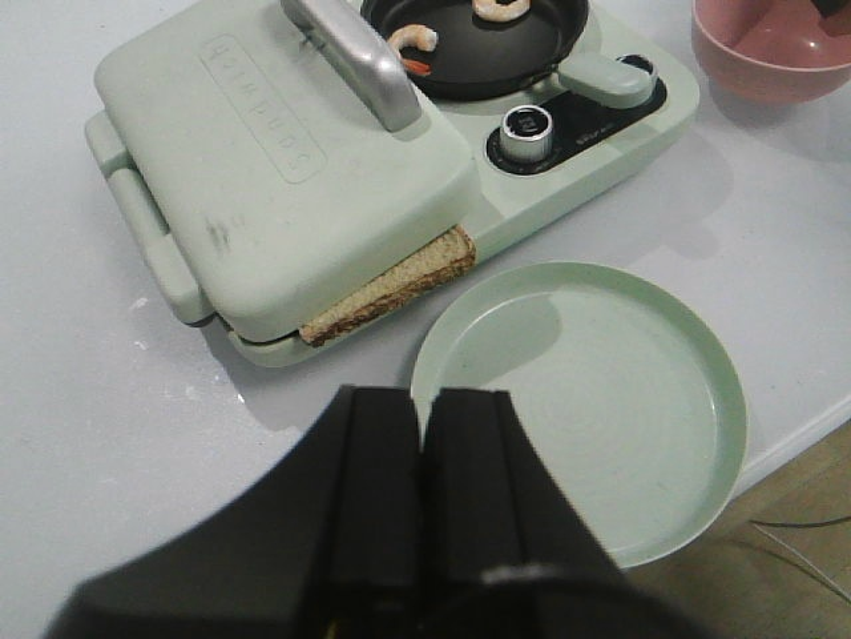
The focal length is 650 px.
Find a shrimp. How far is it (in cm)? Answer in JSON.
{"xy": [418, 36], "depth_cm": 49.1}
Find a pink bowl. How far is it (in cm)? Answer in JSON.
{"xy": [766, 49], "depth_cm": 51.9}
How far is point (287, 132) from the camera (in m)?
0.377
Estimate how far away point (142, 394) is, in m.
0.418
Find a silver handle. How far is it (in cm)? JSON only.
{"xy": [362, 56], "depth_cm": 34.3}
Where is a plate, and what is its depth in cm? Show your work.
Position in the image: (625, 386)
Edge pixels: (460, 297), (730, 491)
Apparent size = √((730 − 460)² + (491 − 297)²) = 332 px
Actual size ≈ 18.1 cm
Distance = focal length × actual size / apparent size = 650 × 18.1 / 332 = 35.4 cm
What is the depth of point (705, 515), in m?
0.329
